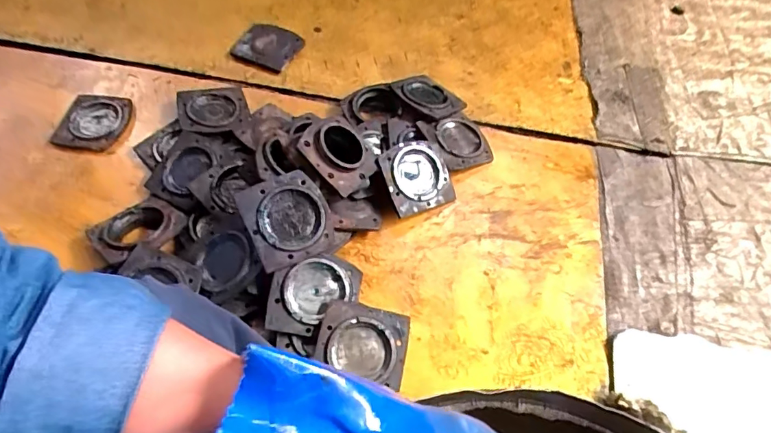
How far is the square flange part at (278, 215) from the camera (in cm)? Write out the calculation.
Opposite edges: (269, 179), (303, 259)
Physical size ~ 16.7 cm
Apparent size = sqrt((303 - 269)**2 + (259 - 179)**2) = 87 px
Focal length ~ 480 px
Distance = focal length * physical size / apparent size = 480 * 16.7 / 87 = 92.1 cm
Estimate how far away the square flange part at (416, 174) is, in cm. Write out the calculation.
Opposite edges: (402, 142), (427, 210)
Physical size ~ 16.2 cm
Apparent size = sqrt((427 - 402)**2 + (210 - 142)**2) = 72 px
Distance = focal length * physical size / apparent size = 480 * 16.2 / 72 = 108.0 cm
